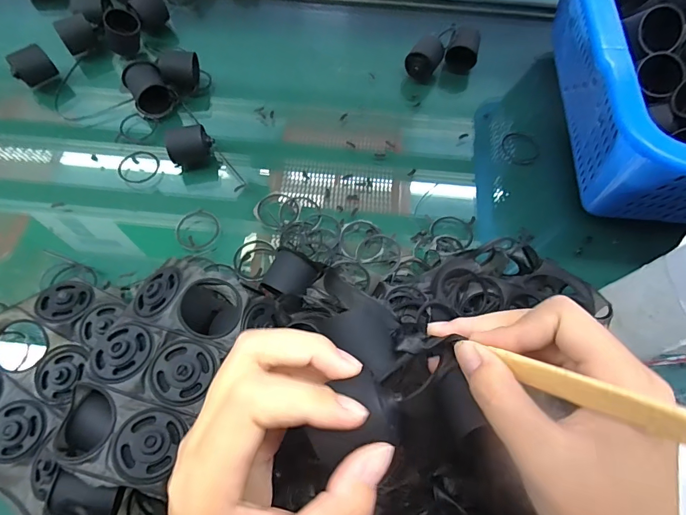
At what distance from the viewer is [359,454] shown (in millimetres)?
144

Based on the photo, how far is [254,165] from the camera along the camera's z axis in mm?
788

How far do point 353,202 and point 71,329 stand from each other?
0.498m

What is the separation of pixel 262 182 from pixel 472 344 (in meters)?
0.674

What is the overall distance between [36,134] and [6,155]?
0.067 m

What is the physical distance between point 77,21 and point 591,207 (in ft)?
1.654

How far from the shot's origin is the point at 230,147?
75.5 cm

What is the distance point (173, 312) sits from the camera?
0.217 metres

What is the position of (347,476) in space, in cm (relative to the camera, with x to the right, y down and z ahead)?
(0.1, 7.7, 14.1)

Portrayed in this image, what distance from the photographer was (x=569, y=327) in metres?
0.157

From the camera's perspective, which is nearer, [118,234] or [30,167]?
[30,167]

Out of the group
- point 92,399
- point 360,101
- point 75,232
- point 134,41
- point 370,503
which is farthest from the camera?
point 75,232

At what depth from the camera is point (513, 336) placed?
0.557 ft

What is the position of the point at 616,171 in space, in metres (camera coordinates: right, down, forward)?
(0.195, -0.061, 0.284)

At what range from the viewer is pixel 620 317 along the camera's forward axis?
0.265 metres

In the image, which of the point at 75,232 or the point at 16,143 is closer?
the point at 16,143

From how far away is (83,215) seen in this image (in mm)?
963

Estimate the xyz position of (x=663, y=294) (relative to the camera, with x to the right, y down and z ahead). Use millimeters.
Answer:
(189, 22, 235)

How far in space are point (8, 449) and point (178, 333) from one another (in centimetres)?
12.5

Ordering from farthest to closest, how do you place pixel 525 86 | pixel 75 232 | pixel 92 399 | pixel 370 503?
1. pixel 75 232
2. pixel 525 86
3. pixel 92 399
4. pixel 370 503

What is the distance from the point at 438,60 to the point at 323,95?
398 mm

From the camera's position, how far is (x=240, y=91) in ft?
2.356

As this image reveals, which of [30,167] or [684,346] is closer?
[684,346]
